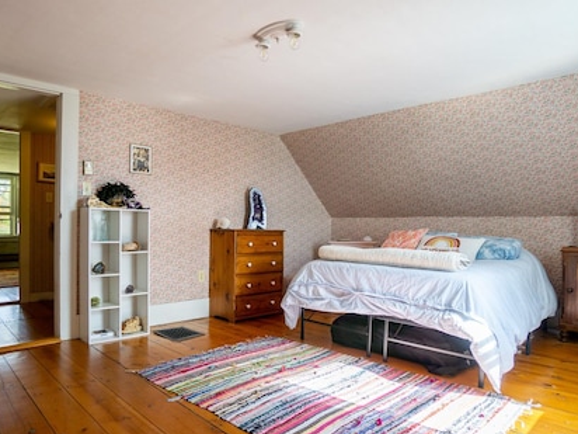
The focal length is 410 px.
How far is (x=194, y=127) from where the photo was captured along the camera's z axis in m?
4.35

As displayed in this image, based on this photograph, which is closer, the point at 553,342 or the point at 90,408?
the point at 90,408

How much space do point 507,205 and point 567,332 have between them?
52.7 inches

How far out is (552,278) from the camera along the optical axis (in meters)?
4.08

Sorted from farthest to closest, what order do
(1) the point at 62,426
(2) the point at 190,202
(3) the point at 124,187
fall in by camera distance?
(2) the point at 190,202
(3) the point at 124,187
(1) the point at 62,426

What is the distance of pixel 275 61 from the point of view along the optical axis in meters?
2.88

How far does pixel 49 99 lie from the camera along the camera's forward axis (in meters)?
3.70

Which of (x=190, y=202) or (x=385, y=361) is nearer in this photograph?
(x=385, y=361)

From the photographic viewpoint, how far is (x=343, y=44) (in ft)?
8.54

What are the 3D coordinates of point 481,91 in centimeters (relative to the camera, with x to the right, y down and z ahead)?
(159, -102, 347)

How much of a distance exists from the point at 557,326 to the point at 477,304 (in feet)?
7.03

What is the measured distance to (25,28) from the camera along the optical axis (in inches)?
95.8

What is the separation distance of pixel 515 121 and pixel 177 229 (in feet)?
10.8

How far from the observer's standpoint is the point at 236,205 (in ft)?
15.4

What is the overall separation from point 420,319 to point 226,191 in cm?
266

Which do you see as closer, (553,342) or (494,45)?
(494,45)

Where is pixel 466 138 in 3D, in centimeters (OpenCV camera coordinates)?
(165, -72, 388)

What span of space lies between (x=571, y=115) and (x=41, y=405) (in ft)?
13.7

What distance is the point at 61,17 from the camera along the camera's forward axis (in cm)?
230

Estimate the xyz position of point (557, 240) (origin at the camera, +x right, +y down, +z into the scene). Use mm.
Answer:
(2669, 248, 4079)

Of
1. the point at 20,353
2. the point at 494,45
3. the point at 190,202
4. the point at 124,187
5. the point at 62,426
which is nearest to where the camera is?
the point at 62,426

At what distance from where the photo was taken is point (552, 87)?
3191 mm

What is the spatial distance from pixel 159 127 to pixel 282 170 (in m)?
1.70
